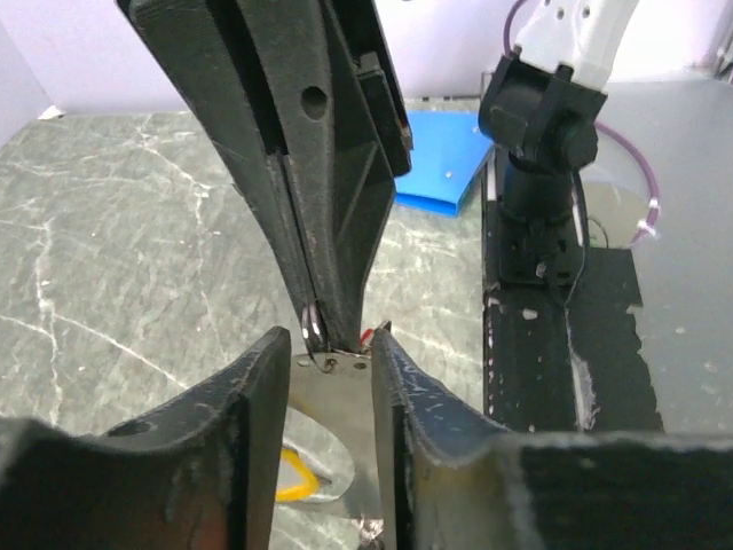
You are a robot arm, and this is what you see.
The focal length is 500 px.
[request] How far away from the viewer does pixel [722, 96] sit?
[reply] About 0.590 m from the camera.
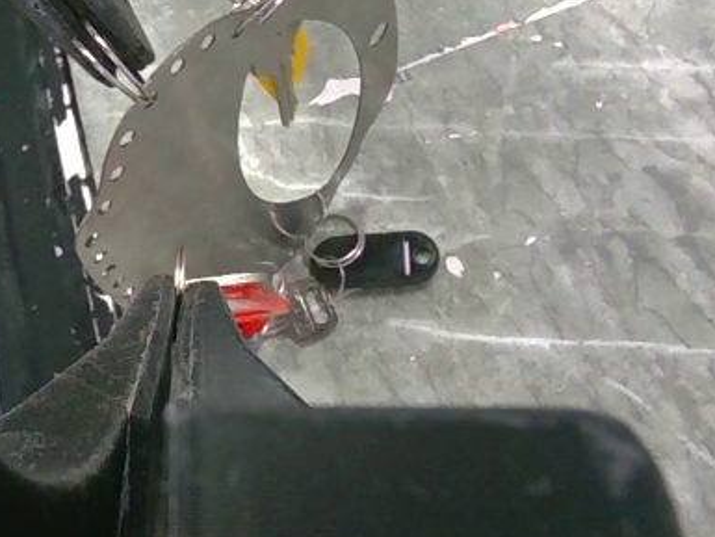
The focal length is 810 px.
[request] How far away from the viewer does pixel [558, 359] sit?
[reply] About 0.305 m from the camera.
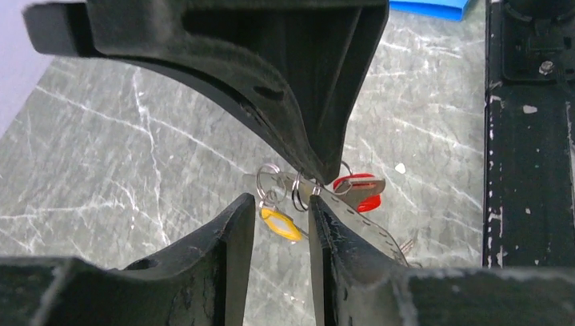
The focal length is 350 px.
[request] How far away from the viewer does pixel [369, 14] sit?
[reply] About 0.123 m from the camera.
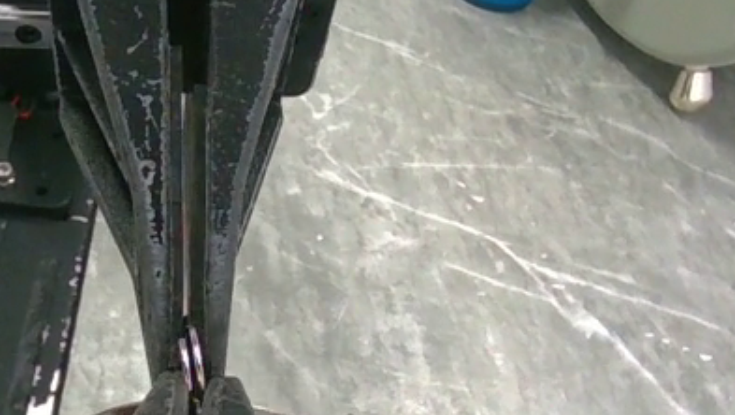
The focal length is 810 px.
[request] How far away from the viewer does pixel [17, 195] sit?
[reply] About 0.389 m from the camera.
